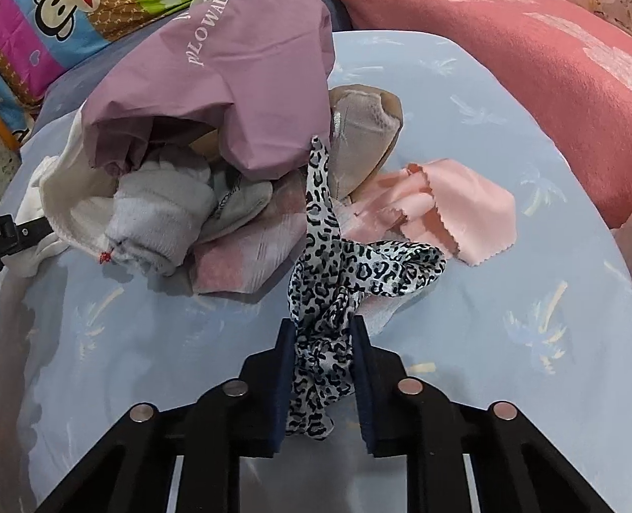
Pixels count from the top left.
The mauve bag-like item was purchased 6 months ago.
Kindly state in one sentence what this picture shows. The picture shows a black two-jawed gripper positioned at a piece of animal-print fabric beside a pile of assorted cloth items on a light blue surface.
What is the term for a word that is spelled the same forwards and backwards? Such a word is called a palindrome.
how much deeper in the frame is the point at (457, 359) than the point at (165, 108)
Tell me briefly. 0.036 metres.
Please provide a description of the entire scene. Two black gripper jaws extend from the bottom of the view towards a patterned piece of fabric lying on a light blue surface. Behind it is a pile of assorted cloth items, including a mauve bag-like item, grey and beige fabrics, and a peach-coloured cloth. Reddish-pink textile appears at the upper right, and a colourful printed item with a cartoon face is visible at the upper left.
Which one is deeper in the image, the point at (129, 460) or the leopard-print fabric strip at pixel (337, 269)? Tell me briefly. It's the leopard-print fabric strip at pixel (337, 269).
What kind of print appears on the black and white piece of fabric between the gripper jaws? The fabric bears a leopard-style print of dark, irregular spots on a pale background.
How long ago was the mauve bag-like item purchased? 6 months ago.
